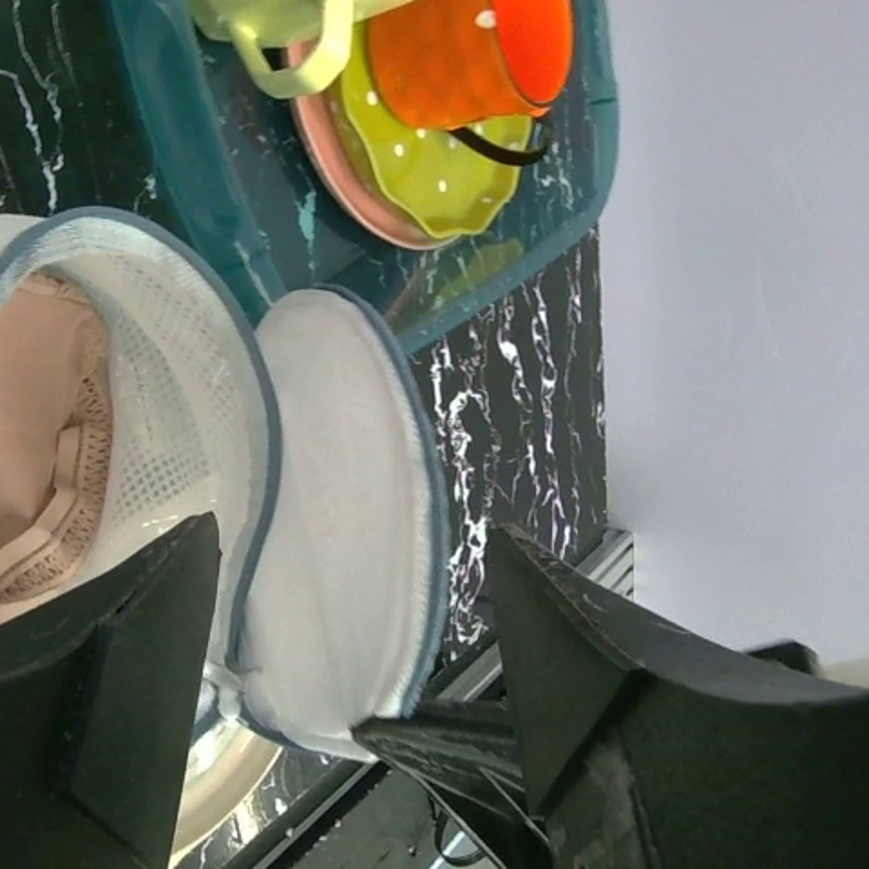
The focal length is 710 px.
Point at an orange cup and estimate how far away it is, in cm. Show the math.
Position in the image: (453, 62)
Endpoints: (370, 64), (569, 64)
Size in pixels = 569 - 370 = 199 px
Physical size ~ 11.1 cm
Depth = focal length * physical size / size in pixels = 710 * 11.1 / 199 = 39.6 cm
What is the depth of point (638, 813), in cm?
7.3
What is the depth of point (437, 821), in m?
0.576
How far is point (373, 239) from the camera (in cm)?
44.7
